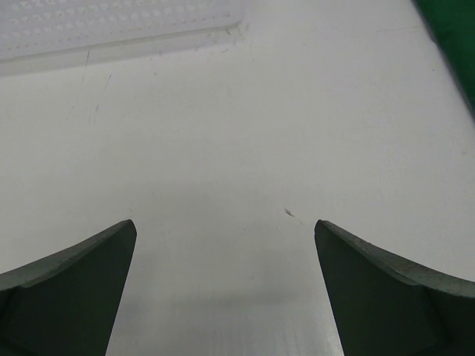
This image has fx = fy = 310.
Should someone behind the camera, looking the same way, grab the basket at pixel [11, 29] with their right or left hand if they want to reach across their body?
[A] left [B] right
[B]
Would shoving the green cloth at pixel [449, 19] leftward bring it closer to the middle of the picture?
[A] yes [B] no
[A]
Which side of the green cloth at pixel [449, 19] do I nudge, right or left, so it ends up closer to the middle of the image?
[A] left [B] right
[B]
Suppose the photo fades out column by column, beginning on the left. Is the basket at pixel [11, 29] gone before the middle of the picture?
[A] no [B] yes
[B]
